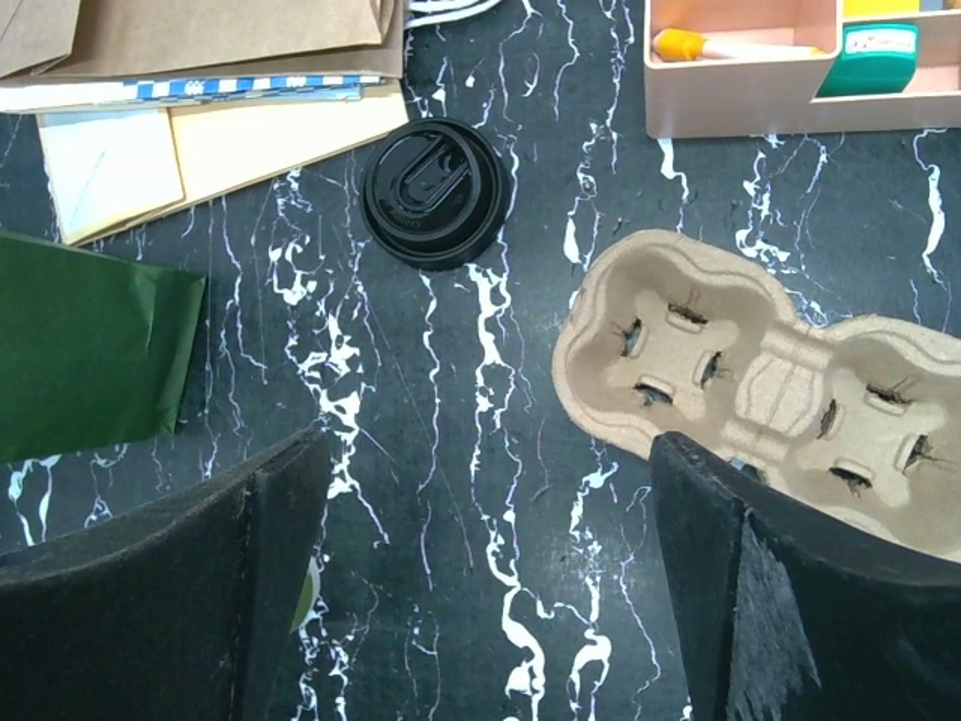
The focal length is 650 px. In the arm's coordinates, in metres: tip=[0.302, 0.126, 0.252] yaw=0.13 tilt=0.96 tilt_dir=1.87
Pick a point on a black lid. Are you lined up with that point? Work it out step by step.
Black lid: pixel (434, 193)
Going straight down, the gripper lands at: (581, 425)
Error right in the image ≈ -0.087 m
Error up in the image ≈ 0.132 m
Image right, in the arm's axes = (cos(yaw), sin(yaw)) = (cos(0.13), sin(0.13)) = (0.992, 0.130)
Image up, in the arm's axes = (-sin(yaw), cos(yaw)) = (-0.130, 0.992)
Move = error right × image right + error up × image up = -0.087 × (0.992, 0.130) + 0.132 × (-0.130, 0.992) = (-0.103, 0.120) m
New position = tip + move = (0.302, 0.126) + (-0.103, 0.120) = (0.199, 0.246) m
Distance to move = √((-0.103)² + 0.120²) = 0.158 m
Lined up (within 0.02 m)? 0.158 ≥ 0.02, so no
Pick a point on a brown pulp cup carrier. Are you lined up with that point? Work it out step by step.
Brown pulp cup carrier: pixel (798, 391)
Going straight down, the gripper lands at: (581, 425)
Error right in the image ≈ 0.101 m
Error up in the image ≈ 0.016 m
Image right, in the arm's axes = (cos(yaw), sin(yaw)) = (cos(0.13), sin(0.13)) = (0.992, 0.130)
Image up, in the arm's axes = (-sin(yaw), cos(yaw)) = (-0.130, 0.992)
Move = error right × image right + error up × image up = 0.101 × (0.992, 0.130) + 0.016 × (-0.130, 0.992) = (0.098, 0.029) m
New position = tip + move = (0.302, 0.126) + (0.098, 0.029) = (0.400, 0.155) m
Distance to move = √(0.098² + 0.029²) = 0.102 m
Lined up (within 0.02 m)? 0.102 ≥ 0.02, so no
